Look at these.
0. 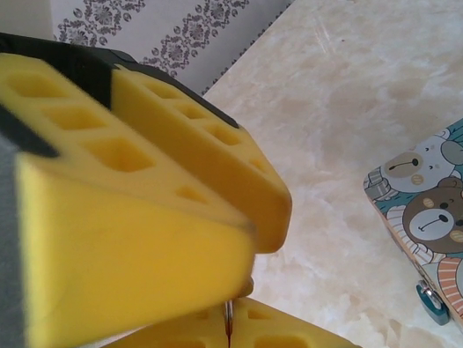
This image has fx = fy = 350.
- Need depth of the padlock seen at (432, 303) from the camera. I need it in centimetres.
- 24.0 cm
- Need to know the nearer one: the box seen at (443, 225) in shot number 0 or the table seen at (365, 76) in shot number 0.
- The box
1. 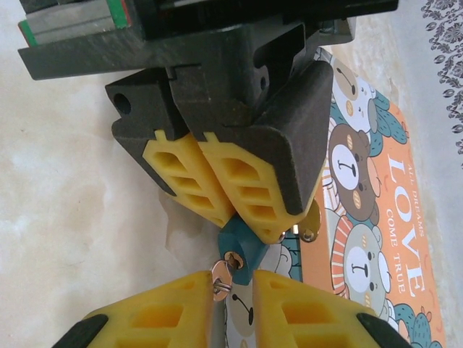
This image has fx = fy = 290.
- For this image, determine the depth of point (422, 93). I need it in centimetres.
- 47.9 cm
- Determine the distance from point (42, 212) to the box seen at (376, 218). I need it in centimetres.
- 16.8 cm
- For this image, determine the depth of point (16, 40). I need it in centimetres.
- 13.2 cm
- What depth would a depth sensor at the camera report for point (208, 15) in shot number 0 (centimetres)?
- 69.1 cm
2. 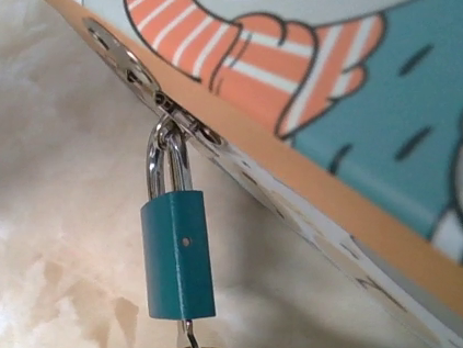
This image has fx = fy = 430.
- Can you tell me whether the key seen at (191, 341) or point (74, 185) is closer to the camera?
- The key seen at (191, 341)
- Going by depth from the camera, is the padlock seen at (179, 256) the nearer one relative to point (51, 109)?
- Yes
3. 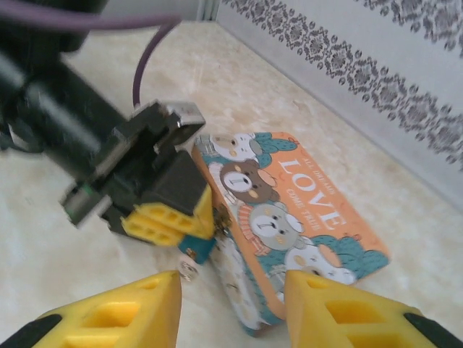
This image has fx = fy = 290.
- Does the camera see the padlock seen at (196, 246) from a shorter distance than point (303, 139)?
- Yes
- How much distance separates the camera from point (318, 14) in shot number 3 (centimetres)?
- 56.3 cm
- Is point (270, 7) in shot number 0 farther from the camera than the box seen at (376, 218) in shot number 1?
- Yes
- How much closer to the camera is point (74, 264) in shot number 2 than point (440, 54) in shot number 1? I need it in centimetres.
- 32.2 cm
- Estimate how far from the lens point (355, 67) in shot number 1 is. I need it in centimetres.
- 35.3 cm
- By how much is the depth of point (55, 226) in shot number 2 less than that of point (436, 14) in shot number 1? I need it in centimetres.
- 31.5 cm
